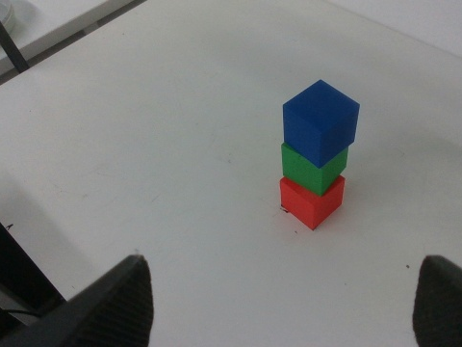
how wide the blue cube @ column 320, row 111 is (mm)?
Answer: 67 millimeters
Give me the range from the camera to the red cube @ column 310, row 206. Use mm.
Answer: 450 millimeters
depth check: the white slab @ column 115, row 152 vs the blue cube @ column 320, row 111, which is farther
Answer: the white slab
